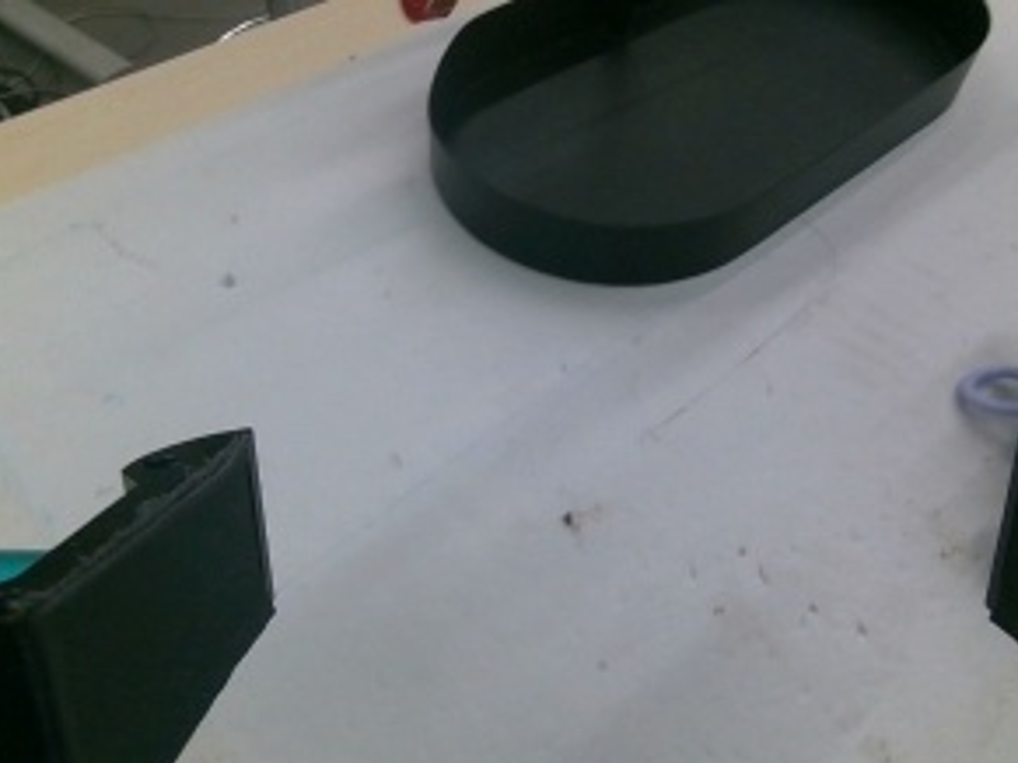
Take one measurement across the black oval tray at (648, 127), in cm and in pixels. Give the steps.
Real size ≈ 20.2 cm
Edges: (435, 141), (900, 141)
Apparent size = 900 - 435 = 465 px
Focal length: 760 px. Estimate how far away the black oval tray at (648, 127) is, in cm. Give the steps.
Distance = focal length * real size / apparent size = 760 * 20.2 / 465 = 33.0 cm
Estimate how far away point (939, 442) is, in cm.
25.2
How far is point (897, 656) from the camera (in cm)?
21.0
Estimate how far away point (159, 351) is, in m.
0.257
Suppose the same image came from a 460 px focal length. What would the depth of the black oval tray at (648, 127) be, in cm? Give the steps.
Distance = focal length * real size / apparent size = 460 * 20.2 / 465 = 20.0 cm
